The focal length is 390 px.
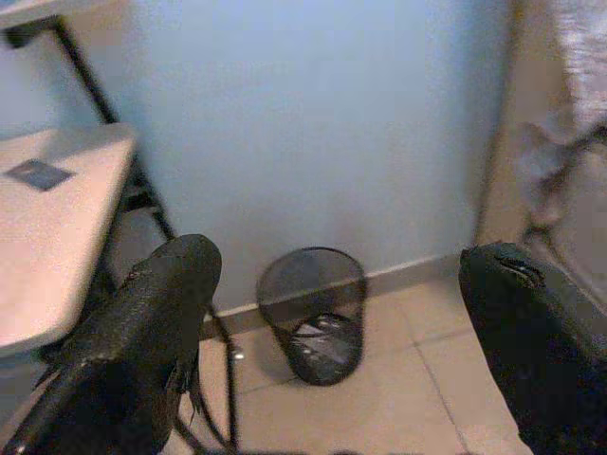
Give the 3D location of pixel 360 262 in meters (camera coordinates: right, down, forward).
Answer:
(0.143, 0.086, 1.038)

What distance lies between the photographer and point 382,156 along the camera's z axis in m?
0.837

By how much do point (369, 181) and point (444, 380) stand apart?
0.485m

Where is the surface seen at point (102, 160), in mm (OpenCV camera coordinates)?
(-287, -98, 545)

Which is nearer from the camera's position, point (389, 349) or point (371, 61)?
point (371, 61)

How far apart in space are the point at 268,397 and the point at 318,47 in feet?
2.538

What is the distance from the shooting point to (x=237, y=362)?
1011 mm

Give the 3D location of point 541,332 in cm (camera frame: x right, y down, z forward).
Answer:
(4.2, 1.8, 6.9)

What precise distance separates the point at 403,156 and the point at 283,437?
67.6 centimetres

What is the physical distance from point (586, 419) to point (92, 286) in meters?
0.440

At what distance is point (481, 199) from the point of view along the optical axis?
0.952m

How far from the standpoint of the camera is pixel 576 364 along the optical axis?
0.062m

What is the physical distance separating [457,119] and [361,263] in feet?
1.396

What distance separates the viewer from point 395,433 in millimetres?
839

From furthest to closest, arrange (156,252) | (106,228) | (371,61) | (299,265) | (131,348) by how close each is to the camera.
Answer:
(299,265), (371,61), (106,228), (156,252), (131,348)

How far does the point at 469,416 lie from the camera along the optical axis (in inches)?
32.95

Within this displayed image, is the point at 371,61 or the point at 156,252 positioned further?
the point at 371,61

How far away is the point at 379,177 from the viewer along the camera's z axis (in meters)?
0.868

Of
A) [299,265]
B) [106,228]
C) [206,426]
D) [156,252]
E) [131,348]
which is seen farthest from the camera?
[299,265]

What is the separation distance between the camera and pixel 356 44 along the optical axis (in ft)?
2.229

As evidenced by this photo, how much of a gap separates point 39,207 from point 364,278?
73.4cm

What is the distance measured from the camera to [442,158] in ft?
2.843

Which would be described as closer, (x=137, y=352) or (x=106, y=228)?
(x=137, y=352)
